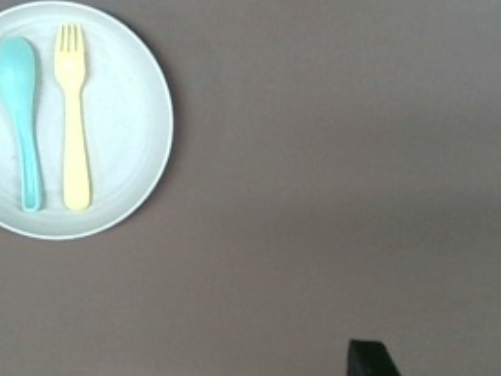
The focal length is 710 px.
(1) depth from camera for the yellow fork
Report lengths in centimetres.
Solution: approximately 59.1cm
